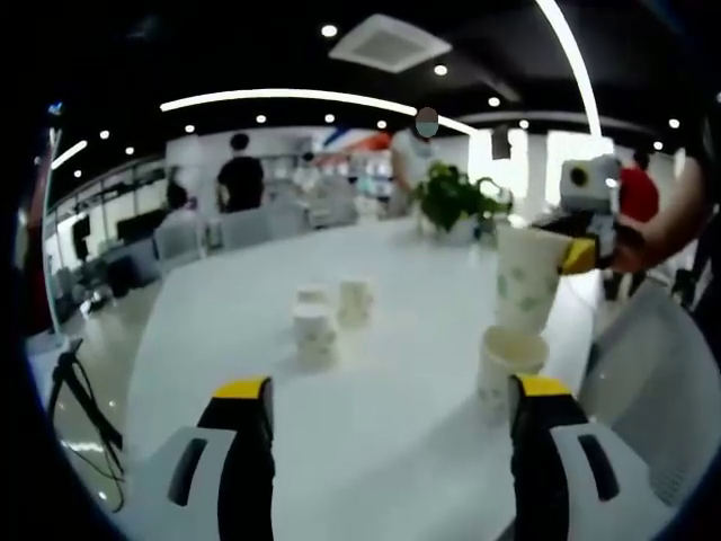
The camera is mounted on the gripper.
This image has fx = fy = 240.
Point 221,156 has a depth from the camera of 349.8 centimetres.
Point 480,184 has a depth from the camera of 80.7 centimetres.
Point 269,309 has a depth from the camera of 46.9 centimetres.
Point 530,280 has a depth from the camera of 16.3 centimetres.
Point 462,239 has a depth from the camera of 90.8 centimetres.
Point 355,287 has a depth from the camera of 38.7 centimetres.
